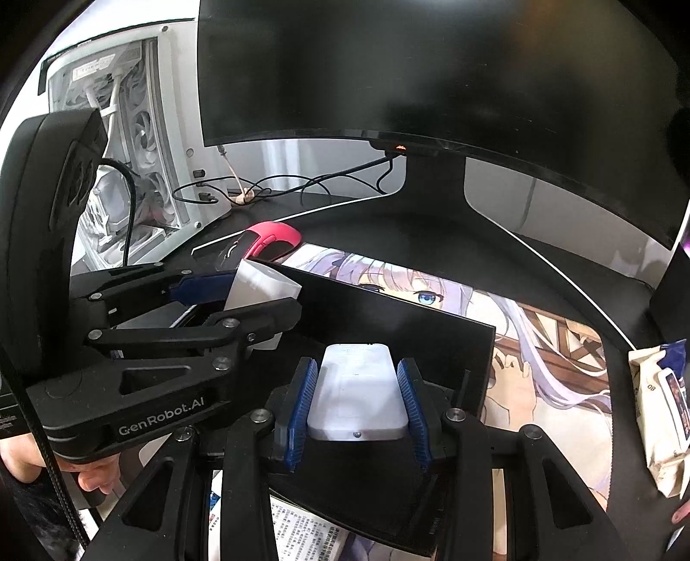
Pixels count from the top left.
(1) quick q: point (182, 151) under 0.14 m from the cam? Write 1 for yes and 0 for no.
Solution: 0
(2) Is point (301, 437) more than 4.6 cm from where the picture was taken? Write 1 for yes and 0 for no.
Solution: 1
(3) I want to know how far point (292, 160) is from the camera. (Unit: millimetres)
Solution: Roughly 519 mm.
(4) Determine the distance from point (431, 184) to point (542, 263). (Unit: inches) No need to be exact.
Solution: Roughly 8 in.
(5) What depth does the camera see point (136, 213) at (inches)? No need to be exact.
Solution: Roughly 14 in.
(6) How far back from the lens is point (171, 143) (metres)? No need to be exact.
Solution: Roughly 0.28 m.
